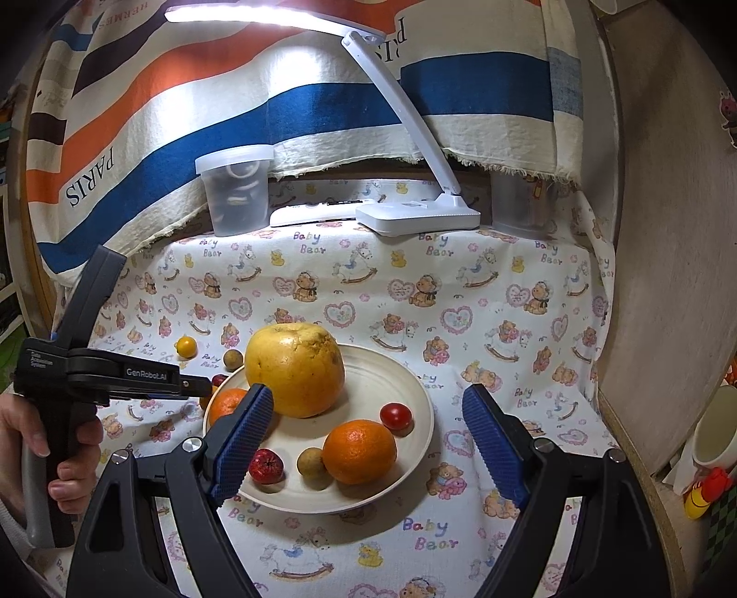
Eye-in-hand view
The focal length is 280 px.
depth of the remote at 313,213
[A] 15 centimeters
[B] 11 centimeters
[C] 33 centimeters
[D] 22 centimeters
C
Depth check: which is nearer the camera, the red tomato at 395,416 or the brown fruit at 313,466?
[A] the brown fruit
[B] the red tomato
A
How far is the red fruit at 266,465 from me, looking through this camera?
[A] 17 centimeters
[B] 7 centimeters
[C] 11 centimeters
[D] 27 centimeters
A
I'm wondering how far the remote at 313,213 is from the red fruit at 266,465.
[A] 90 centimeters
[B] 28 centimeters
[C] 50 centimeters
[D] 161 centimeters
B
Range to the big yellow pomelo at 295,368?
[A] 29 centimeters
[B] 21 centimeters
B
camera-to-point 441,293 minus camera-to-plate at 417,460?
[A] 7 centimeters
[B] 12 centimeters
B
Estimate the camera's range to point 369,147.
[A] 57 centimeters
[B] 19 centimeters
[C] 33 centimeters
[D] 98 centimeters
C
